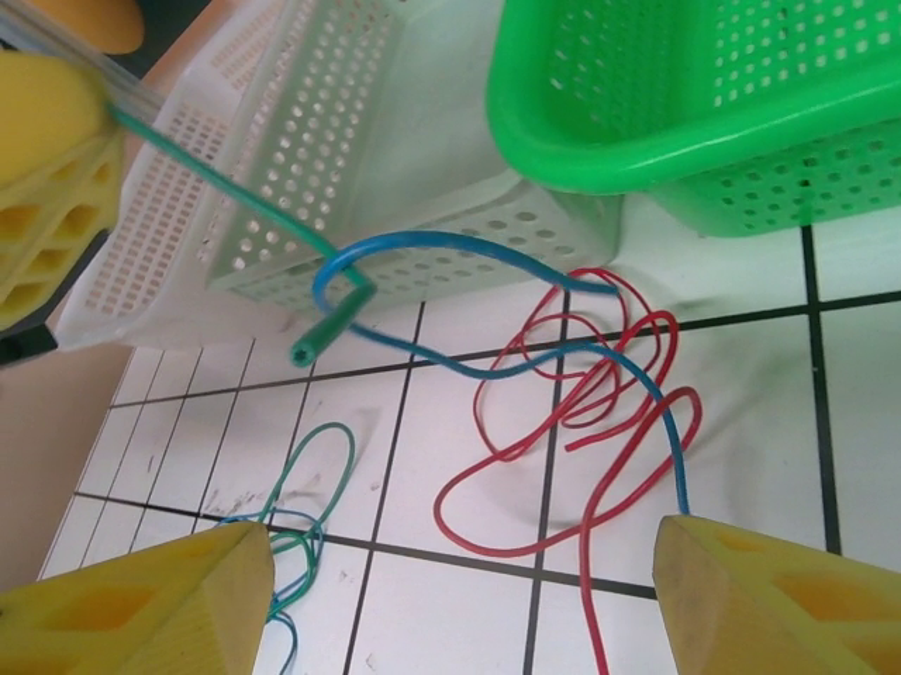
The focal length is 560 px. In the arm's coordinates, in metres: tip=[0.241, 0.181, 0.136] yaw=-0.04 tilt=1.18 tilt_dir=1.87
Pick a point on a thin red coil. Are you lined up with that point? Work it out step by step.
Thin red coil: at (593, 400)
Where the gripper would land if lowered straight down: (721, 621)
Offset right in the picture ~ -0.028 m
Offset up in the picture ~ 0.087 m
Picture right, in the arm's axes = (cos(yaw), sin(yaw)) = (cos(-0.04), sin(-0.04)) = (0.999, -0.040)
Picture up, in the arm's axes = (-sin(yaw), cos(yaw)) = (0.040, 0.999)
Move = offset right * picture right + offset up * picture up = -0.028 * (0.999, -0.040) + 0.087 * (0.040, 0.999) = (-0.024, 0.088) m
Target = tip + move = (0.241, 0.181) + (-0.024, 0.088) = (0.217, 0.269) m
Length of the move = sqrt((-0.024)**2 + 0.088**2) = 0.091 m
Lined up (within 0.02 m)? 0.091 >= 0.02, so no
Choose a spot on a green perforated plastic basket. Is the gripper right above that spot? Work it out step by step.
Green perforated plastic basket: at (749, 111)
Where the gripper would land if lowered straight down: (721, 621)
Offset right in the picture ~ 0.065 m
Offset up in the picture ~ 0.089 m
Picture right, in the arm's axes = (cos(yaw), sin(yaw)) = (cos(-0.04), sin(-0.04)) = (0.999, -0.040)
Picture up, in the arm's axes = (-sin(yaw), cos(yaw)) = (0.040, 0.999)
Move = offset right * picture right + offset up * picture up = 0.065 * (0.999, -0.040) + 0.089 * (0.040, 0.999) = (0.068, 0.086) m
Target = tip + move = (0.241, 0.181) + (0.068, 0.086) = (0.309, 0.267) m
Length of the move = sqrt(0.068**2 + 0.086**2) = 0.110 m
Lined up (within 0.02 m)? 0.110 >= 0.02, so no
